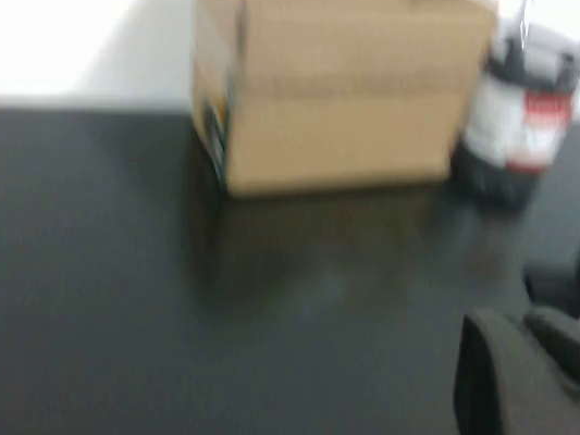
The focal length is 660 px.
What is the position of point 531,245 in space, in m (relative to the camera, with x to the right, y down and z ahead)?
(0.178, 0.021, 0.497)

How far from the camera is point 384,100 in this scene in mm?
503

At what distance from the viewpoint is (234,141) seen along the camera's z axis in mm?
478

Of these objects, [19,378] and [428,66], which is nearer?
[19,378]

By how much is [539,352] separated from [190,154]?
48.5cm

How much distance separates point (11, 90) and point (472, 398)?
1.822 feet

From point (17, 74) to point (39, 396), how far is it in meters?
0.326

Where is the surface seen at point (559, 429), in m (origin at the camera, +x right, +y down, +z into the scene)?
(0.029, 0.023, 0.072)

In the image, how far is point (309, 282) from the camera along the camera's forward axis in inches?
17.16

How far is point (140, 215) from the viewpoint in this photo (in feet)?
1.591

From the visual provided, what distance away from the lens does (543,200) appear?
0.553 m

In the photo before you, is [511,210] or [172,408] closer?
[172,408]

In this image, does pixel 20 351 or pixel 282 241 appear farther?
pixel 282 241

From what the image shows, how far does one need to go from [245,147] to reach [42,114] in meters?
0.226

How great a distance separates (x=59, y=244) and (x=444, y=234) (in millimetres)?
279

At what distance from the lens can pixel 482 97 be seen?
54.2cm

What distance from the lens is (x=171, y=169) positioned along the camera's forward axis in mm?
539

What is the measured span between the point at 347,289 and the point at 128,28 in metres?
0.308

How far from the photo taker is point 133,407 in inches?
13.58

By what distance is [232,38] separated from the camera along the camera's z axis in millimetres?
447

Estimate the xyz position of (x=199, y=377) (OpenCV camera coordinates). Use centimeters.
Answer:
(-5.1, 9.0, 36.6)
